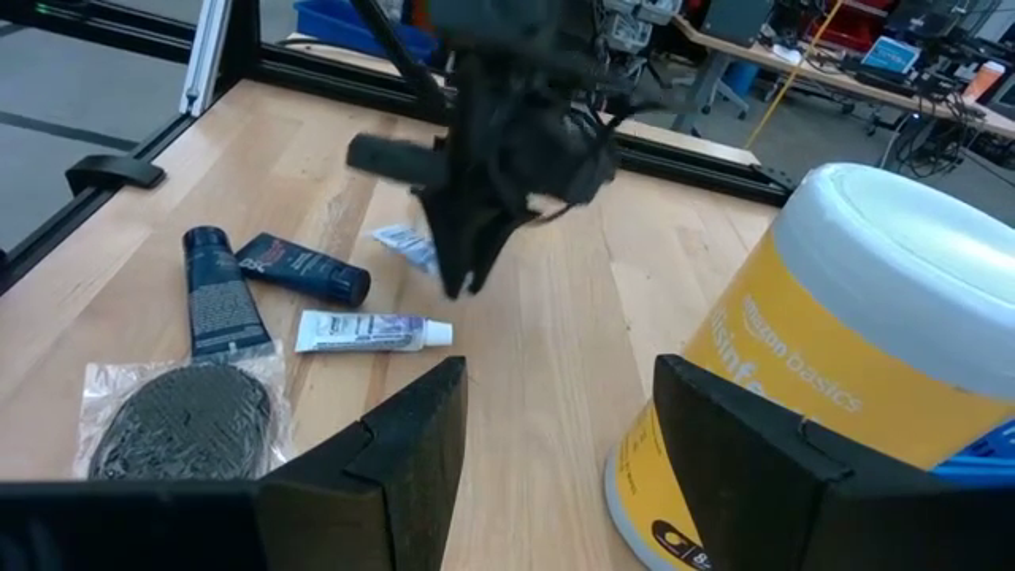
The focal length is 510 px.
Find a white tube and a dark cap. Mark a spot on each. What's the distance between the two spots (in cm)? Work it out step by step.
White tube: pixel (333, 332), depth ≈ 33.7 cm
Dark cap: pixel (206, 235), depth ≈ 34.9 cm
Offset across the image ≈ 11.2 cm
Depth offset = 34.9 - 33.7 = 1.2 cm
Distance = √(offset across the image² + depth offset²) = √(11.2² + 1.2²) = 11.3 cm
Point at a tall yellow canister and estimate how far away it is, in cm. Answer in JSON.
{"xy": [858, 327], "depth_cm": 17.0}
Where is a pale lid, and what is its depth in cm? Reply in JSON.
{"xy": [896, 254], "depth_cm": 16.3}
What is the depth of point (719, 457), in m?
0.079
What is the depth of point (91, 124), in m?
1.800
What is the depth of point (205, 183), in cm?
43.2
